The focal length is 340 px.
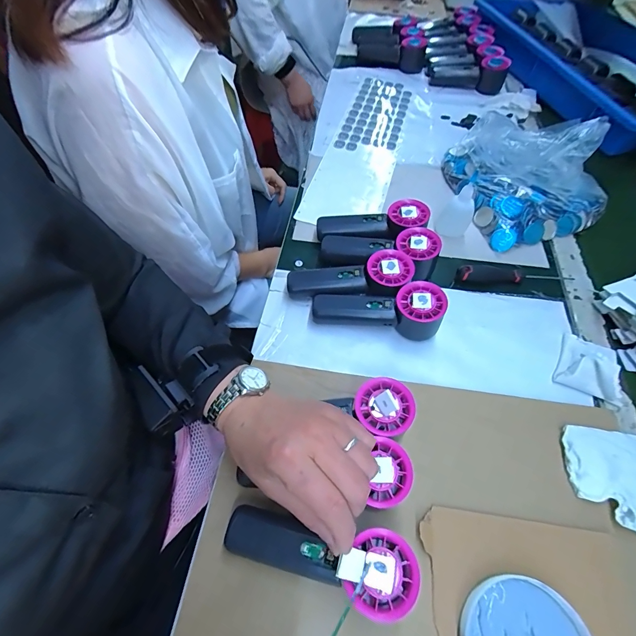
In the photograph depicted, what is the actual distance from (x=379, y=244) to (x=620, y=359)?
343mm

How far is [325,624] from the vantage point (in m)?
0.284

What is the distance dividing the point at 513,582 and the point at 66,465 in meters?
0.349

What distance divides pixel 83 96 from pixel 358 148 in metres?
0.485

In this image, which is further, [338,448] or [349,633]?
[349,633]

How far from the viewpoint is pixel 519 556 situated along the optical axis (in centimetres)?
31.6

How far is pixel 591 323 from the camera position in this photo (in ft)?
1.508

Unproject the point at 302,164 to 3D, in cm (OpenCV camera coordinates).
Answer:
(-5.9, -57.2, 128.1)

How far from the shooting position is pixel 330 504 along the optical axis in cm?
23.0

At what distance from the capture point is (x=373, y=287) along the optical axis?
0.427 metres

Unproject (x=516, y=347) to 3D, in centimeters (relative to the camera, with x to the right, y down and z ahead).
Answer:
(24.7, 3.6, 42.9)

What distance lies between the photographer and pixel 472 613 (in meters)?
0.284

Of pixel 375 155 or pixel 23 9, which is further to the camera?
pixel 375 155

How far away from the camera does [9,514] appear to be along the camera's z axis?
169 millimetres

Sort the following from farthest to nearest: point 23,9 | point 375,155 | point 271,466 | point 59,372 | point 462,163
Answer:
point 375,155 → point 462,163 → point 23,9 → point 271,466 → point 59,372

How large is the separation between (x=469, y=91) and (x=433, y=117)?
14.5 cm

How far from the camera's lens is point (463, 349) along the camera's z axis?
0.427m

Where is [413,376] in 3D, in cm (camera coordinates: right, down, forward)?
(11.2, 6.9, 40.4)

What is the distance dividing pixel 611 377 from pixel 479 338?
0.143m

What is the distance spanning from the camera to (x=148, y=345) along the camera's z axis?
1.088ft

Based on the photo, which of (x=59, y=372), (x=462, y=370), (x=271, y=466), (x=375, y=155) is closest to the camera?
(x=59, y=372)

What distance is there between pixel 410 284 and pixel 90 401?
1.098 feet

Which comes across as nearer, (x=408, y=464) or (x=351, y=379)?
(x=408, y=464)
